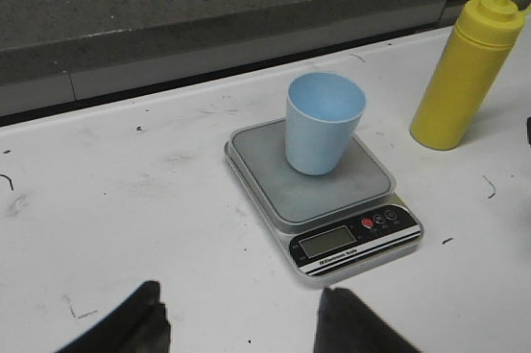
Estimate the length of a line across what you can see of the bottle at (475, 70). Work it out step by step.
True span: about 6.1 cm
Edge pixels: (443, 52), (494, 80)
Span in the image = sqrt((494 - 443)^2 + (80 - 52)^2) = 58 px
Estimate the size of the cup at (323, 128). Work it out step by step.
True span: about 10.0 cm
Edge pixels: (319, 174), (329, 73)
Span in the image = sqrt((329 - 319)^2 + (174 - 73)^2) = 101 px
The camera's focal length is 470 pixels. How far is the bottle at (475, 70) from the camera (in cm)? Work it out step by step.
Distance from the camera = focal length * true span / span in the image = 470 * 6.1 / 58 = 49.4 cm
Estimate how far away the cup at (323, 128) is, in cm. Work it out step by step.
Distance from the camera = focal length * true span / span in the image = 470 * 10.0 / 101 = 46.5 cm
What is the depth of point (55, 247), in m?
0.454
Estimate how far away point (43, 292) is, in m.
0.422
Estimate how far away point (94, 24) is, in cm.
53.5
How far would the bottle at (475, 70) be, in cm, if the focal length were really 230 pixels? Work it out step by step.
Distance from the camera = focal length * true span / span in the image = 230 * 6.1 / 58 = 24.2 cm
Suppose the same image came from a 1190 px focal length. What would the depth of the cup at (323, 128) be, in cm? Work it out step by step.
Distance from the camera = focal length * true span / span in the image = 1190 * 10.0 / 101 = 117.8 cm
